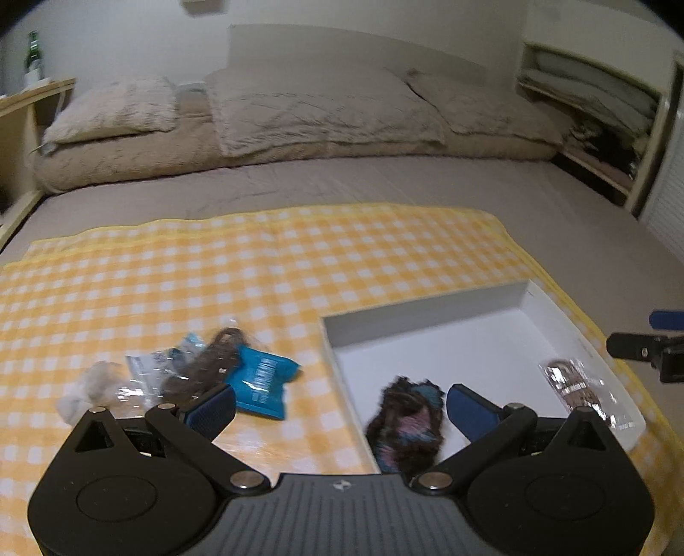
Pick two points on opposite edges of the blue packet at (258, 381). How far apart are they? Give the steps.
Actual size: about 5.2 cm
Endpoints: (231, 373), (283, 389)
Size in the image = sqrt((283 - 231)^2 + (389 - 373)^2) = 54 px
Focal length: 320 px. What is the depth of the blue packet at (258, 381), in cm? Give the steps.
Depth = focal length * actual size / size in the image = 320 * 5.2 / 54 = 30.8 cm
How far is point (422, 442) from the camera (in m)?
0.218
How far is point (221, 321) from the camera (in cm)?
35.9
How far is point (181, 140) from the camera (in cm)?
63.3
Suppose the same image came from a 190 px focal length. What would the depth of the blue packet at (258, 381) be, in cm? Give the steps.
Depth = focal length * actual size / size in the image = 190 * 5.2 / 54 = 18.3 cm
